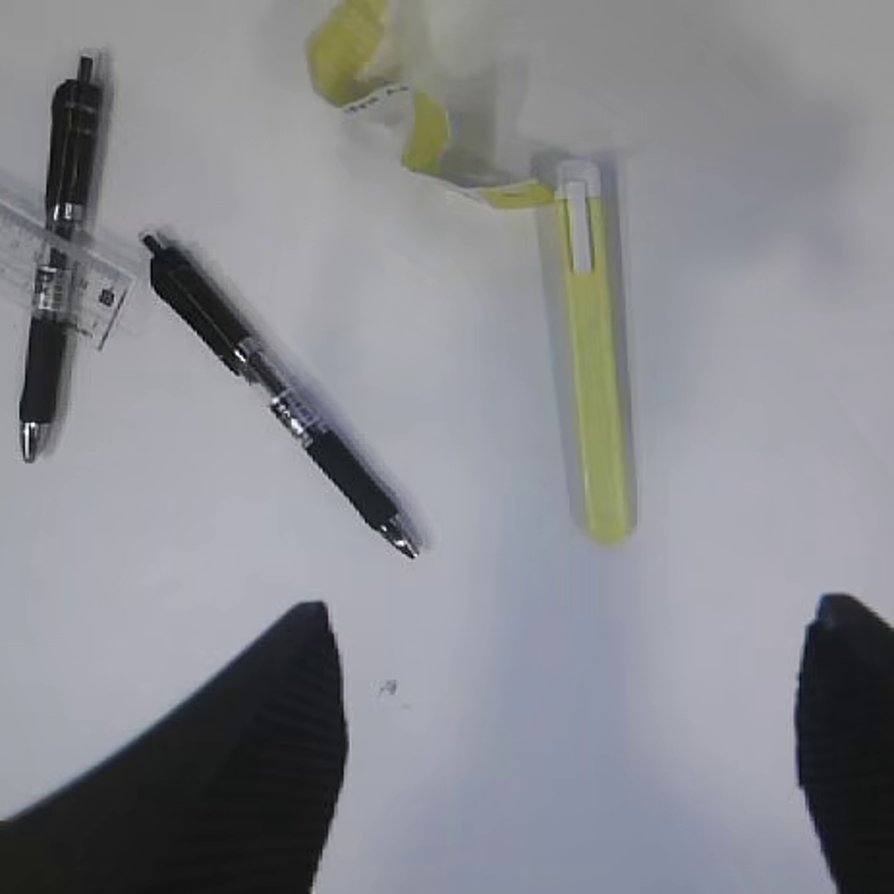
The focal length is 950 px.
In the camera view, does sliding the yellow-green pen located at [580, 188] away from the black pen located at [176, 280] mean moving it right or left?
right

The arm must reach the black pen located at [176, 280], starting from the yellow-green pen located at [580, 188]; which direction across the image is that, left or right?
left

